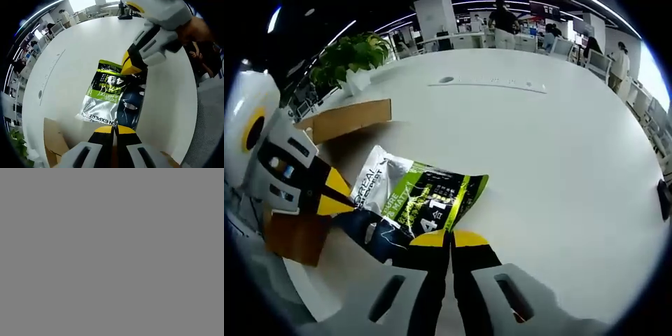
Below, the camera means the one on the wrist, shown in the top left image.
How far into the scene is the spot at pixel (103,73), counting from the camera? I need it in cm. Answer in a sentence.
Seen from the camera, the spot at pixel (103,73) lies at a depth of 16.3 centimetres.

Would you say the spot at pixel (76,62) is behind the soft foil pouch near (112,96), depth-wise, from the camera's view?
Yes.

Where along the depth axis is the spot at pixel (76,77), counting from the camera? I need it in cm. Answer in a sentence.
Measured from the camera, the spot at pixel (76,77) is 18.7 centimetres away.

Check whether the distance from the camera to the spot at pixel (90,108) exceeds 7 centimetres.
Yes.

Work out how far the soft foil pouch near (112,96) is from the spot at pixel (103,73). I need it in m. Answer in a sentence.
Between the soft foil pouch near (112,96) and the spot at pixel (103,73), the distance is 0.056 metres.

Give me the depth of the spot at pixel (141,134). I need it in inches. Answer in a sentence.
From the viewpoint of this photo, the spot at pixel (141,134) is 4.9 inches away.

